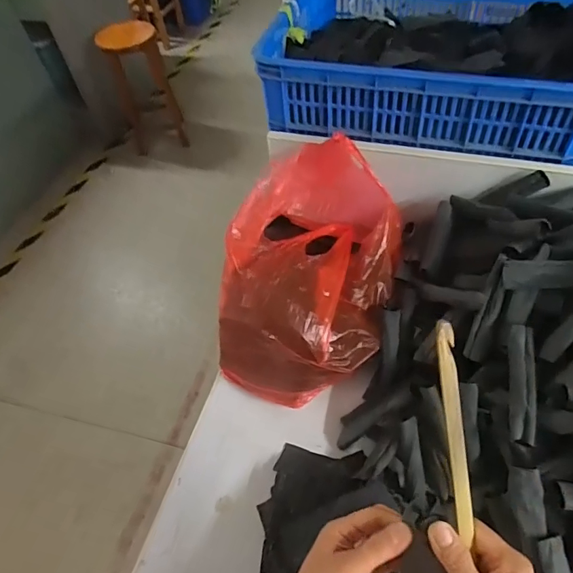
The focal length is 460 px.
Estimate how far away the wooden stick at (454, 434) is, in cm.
35.6
